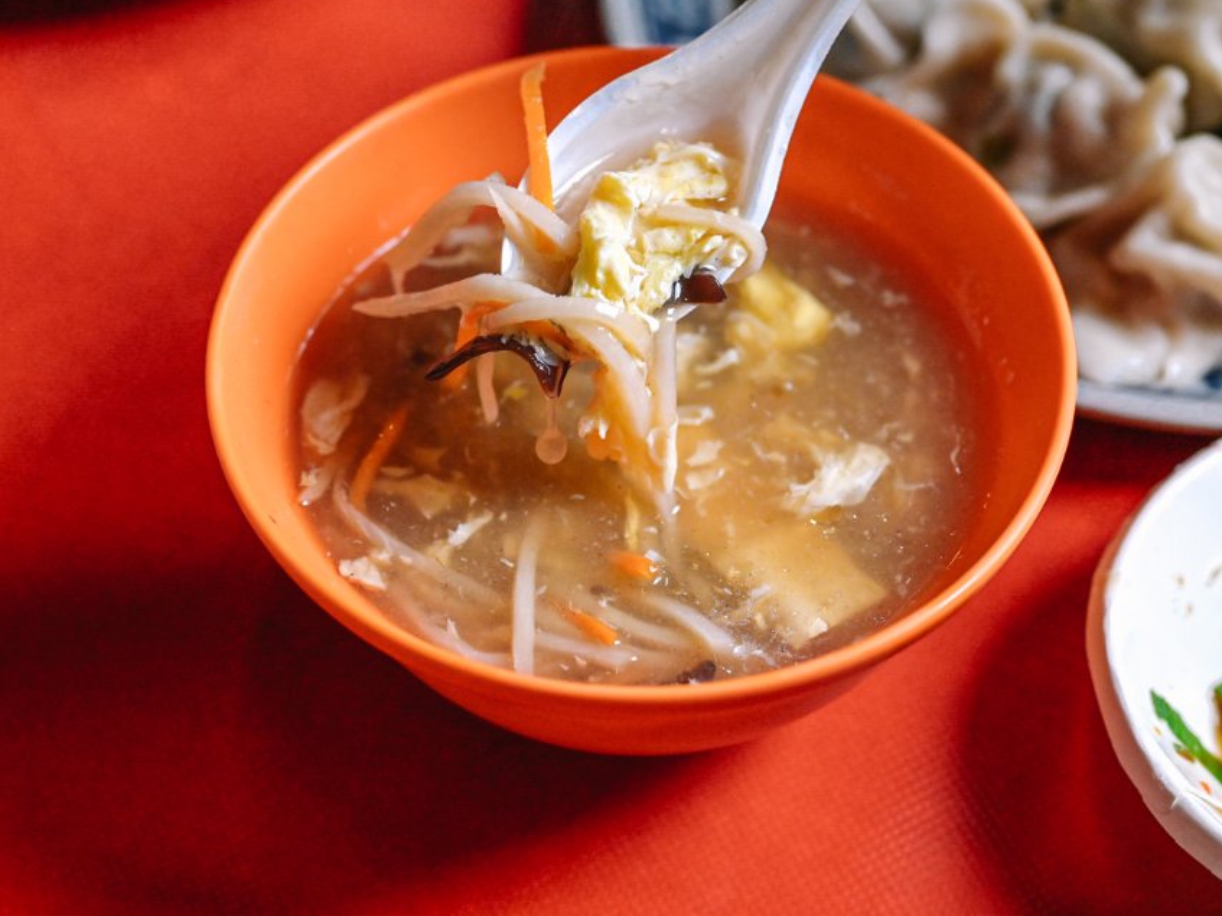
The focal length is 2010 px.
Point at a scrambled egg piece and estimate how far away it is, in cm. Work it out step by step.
Location: (647, 238)
Edges: (593, 297), (711, 147)
Size in the image = sqrt((711 - 593)**2 + (297 - 147)**2) = 191 px
Actual size ~ 2.4 cm
Depth = focal length * actual size / size in the image = 2010 * 2.4 / 191 = 25.3 cm
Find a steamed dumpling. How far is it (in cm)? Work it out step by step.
Location: (1036, 107)
Edges: (877, 77), (1163, 152)
Size in the image = sqrt((1163 - 877)**2 + (152 - 77)**2) = 296 px
Actual size ~ 5.0 cm
Depth = focal length * actual size / size in the image = 2010 * 5.0 / 296 = 34.0 cm
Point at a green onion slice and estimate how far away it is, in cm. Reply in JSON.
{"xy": [1189, 740], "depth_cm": 26.0}
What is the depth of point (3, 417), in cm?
28.7
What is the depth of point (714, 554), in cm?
25.5
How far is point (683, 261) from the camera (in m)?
0.257
